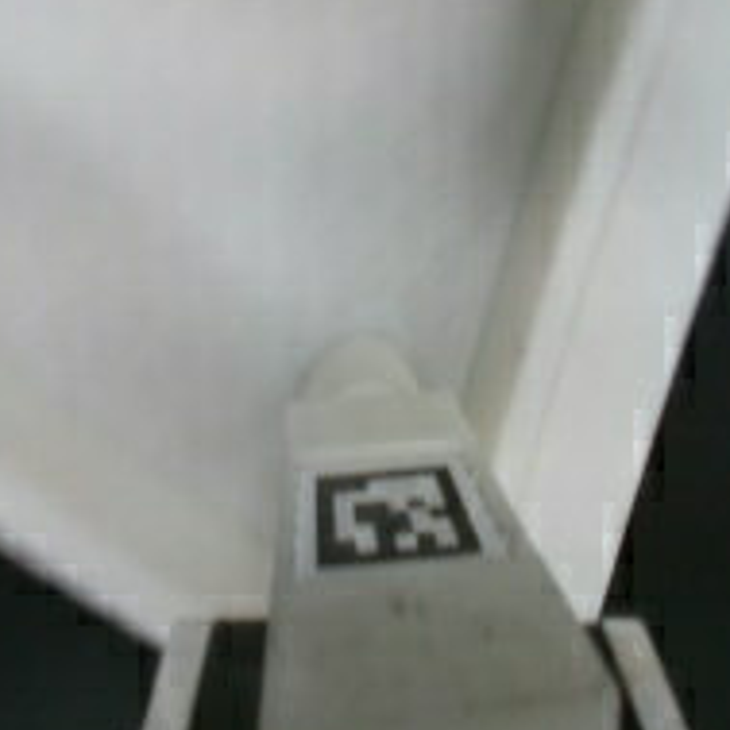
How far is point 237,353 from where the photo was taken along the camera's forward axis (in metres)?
0.137

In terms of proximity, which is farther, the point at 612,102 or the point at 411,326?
the point at 411,326

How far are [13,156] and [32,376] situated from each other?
0.089 feet

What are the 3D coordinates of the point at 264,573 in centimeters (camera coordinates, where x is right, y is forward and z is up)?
(-2.3, 14.2, -2.7)

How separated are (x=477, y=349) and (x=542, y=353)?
2.5 cm

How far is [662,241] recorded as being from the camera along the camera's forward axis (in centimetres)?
11.3

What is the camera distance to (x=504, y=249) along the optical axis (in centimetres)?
13.7

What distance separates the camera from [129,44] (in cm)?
12.8

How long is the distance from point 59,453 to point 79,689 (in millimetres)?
33

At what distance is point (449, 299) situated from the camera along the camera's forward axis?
0.138m

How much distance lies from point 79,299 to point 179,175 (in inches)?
1.07

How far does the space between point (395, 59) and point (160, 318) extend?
61 millimetres

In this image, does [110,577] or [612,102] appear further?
[110,577]

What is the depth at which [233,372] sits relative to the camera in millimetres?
138

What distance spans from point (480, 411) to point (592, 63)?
4.4 cm

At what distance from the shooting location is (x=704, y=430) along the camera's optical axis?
0.146 meters

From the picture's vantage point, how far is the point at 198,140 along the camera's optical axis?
0.131 metres

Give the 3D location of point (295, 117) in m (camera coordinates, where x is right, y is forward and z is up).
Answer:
(-0.015, 0.132, 0.030)

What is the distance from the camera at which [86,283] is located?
0.134 meters

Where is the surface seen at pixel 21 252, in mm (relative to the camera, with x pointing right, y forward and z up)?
(-75, 132, 14)
